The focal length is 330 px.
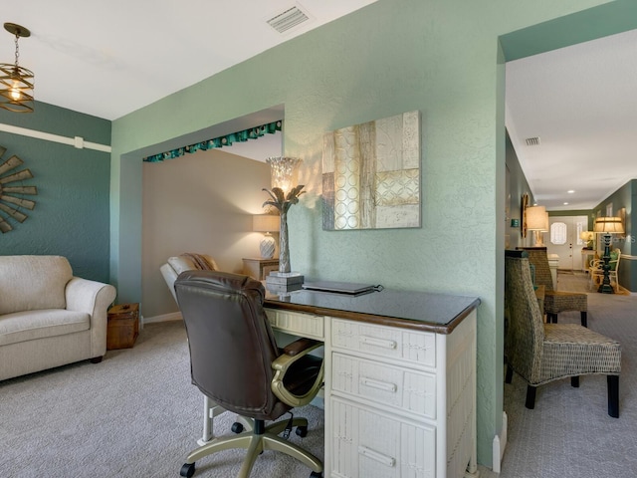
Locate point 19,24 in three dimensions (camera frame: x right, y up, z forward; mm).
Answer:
(-1996, 1431, 2178)

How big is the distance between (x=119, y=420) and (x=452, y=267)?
7.14 ft

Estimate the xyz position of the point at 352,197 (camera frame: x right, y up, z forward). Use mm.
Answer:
(214, 257, 2033)

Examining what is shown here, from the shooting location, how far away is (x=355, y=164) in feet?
6.63

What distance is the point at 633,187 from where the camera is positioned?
6.69 m

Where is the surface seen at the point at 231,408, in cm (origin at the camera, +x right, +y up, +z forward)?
(-38, -74, 143)

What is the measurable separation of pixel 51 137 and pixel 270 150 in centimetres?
264

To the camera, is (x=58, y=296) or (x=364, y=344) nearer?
(x=364, y=344)

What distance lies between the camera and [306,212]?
228 centimetres

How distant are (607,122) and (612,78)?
1281 millimetres

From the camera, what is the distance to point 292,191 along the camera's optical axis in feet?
6.79

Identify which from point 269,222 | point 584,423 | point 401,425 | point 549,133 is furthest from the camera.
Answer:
point 269,222

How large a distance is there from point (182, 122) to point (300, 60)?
143 centimetres

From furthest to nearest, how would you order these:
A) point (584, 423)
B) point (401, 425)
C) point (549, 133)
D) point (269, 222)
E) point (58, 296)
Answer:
point (269, 222)
point (549, 133)
point (58, 296)
point (584, 423)
point (401, 425)

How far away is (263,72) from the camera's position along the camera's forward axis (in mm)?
2475

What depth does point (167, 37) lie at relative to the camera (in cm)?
231

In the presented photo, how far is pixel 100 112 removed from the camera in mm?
3756

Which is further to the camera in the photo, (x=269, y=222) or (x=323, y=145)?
(x=269, y=222)

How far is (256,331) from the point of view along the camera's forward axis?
4.24 feet

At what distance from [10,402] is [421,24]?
3.56m

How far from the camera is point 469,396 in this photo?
151 cm

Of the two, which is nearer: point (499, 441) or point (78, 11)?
point (499, 441)

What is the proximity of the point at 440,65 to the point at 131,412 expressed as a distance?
2.78m
